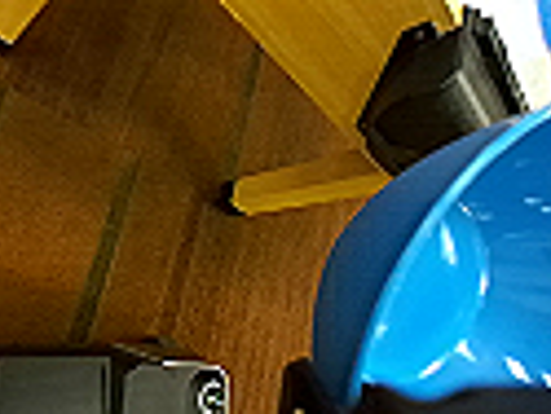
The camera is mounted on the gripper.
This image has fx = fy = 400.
Comparing how far the spot at pixel (178, 116) and the spot at pixel (531, 182) are from the camera, the farther is the spot at pixel (178, 116).
From the lens, the spot at pixel (209, 37) is about 121.3 cm away.
The range from the camera to the blue bowl at (495, 266) is 19.1 cm.
Looking through the camera, the spot at pixel (354, 367) is about 11.1 cm away.
Along the camera's viewing axis, the spot at pixel (182, 275) is 105.2 cm out.
The spot at pixel (262, 204) appears at a camera distance of 108.7 cm.
The 3D distance between the blue bowl at (495, 266) and the spot at pixel (354, 367) comes to 11.3 cm.
The scene depth at the spot at pixel (548, 332) is 18.4 cm.
